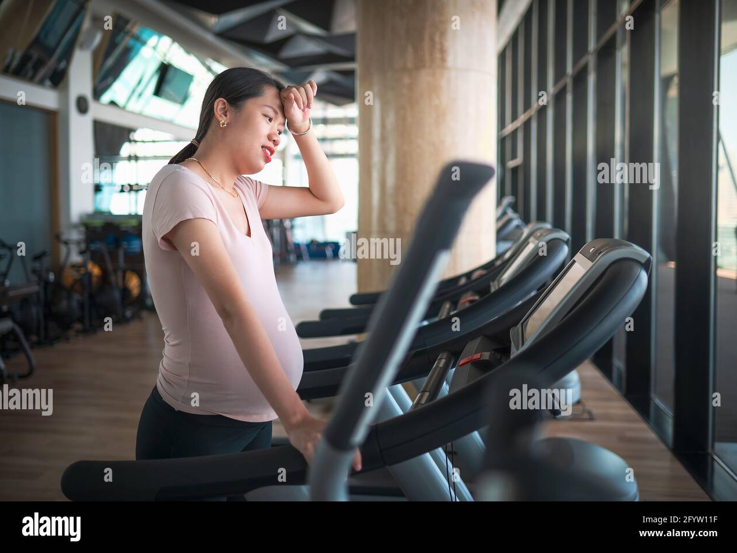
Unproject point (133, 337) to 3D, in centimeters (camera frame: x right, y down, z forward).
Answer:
(-225, 59, 620)

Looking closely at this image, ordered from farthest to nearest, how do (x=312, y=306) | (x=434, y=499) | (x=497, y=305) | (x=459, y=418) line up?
(x=312, y=306) > (x=497, y=305) > (x=434, y=499) > (x=459, y=418)

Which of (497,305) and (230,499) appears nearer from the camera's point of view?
(230,499)

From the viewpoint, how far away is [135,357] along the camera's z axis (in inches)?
209

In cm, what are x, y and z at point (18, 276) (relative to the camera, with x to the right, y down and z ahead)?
(-414, 0, 768)

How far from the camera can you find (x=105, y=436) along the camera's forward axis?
3444mm

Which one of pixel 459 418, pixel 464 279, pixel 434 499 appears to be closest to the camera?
pixel 459 418

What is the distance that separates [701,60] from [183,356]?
2.60 m

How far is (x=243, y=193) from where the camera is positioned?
4.22 feet

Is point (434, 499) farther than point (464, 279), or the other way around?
point (464, 279)

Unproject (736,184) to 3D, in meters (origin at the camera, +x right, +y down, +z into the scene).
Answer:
(1.53, -0.38, 2.69)

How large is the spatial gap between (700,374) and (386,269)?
2140mm

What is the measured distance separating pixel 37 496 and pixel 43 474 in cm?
28

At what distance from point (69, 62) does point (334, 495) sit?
8.69 m

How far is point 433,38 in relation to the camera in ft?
13.3

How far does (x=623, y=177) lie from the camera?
407 cm

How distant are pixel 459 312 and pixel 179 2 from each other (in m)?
7.64

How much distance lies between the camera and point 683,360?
2933 mm

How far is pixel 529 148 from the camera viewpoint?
26.0ft

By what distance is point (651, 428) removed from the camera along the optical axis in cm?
347

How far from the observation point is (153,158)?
10295mm

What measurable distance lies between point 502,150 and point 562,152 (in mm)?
5339
